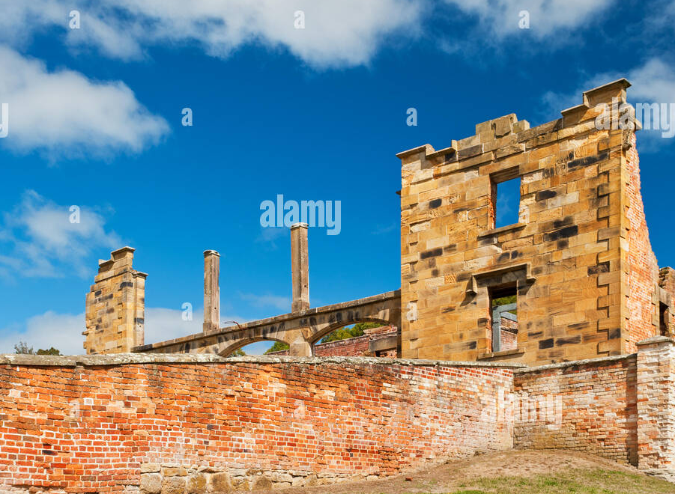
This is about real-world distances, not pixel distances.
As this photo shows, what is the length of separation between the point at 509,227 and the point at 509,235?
0.59ft

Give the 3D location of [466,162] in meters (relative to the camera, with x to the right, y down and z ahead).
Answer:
(3.28, -2.17, 22.48)

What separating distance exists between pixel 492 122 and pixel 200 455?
13.1m

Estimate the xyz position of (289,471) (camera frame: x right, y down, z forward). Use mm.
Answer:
(-733, 3438, 13343)

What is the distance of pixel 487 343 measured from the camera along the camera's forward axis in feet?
69.3

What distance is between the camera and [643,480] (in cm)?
1546

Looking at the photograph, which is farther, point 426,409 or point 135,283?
point 135,283

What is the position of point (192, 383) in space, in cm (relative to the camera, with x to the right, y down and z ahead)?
(-205, 194, 1235)

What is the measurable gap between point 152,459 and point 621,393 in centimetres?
945

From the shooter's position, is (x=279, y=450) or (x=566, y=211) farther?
(x=566, y=211)

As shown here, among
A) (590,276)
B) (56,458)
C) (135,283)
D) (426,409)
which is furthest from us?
(135,283)

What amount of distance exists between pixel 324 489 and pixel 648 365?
270 inches

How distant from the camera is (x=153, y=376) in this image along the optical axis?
11920 millimetres

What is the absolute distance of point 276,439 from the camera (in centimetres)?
1324

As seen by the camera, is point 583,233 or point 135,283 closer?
point 583,233

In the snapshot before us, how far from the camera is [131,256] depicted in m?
32.9

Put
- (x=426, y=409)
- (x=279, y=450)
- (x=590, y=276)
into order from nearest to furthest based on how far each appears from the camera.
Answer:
1. (x=279, y=450)
2. (x=426, y=409)
3. (x=590, y=276)

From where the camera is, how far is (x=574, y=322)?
64.7 ft

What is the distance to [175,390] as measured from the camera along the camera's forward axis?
39.8 ft

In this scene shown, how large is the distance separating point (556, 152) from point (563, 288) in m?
3.26

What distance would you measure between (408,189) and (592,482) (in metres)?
10.5

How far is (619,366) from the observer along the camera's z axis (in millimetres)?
16986

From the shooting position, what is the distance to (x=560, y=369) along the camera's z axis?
17.9 metres
